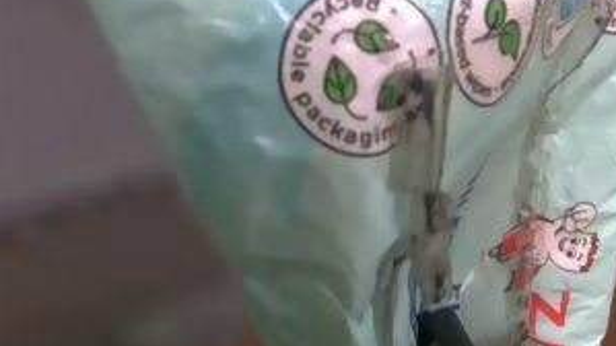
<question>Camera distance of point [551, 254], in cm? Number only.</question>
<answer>9.7</answer>
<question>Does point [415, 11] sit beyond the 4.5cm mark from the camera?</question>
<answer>Yes</answer>
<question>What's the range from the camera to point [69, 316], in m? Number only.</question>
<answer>0.438</answer>
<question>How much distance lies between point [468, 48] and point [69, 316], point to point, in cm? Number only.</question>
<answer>42.0</answer>
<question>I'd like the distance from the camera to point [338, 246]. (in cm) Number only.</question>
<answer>6.6</answer>
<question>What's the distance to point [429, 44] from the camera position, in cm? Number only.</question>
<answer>6.2</answer>
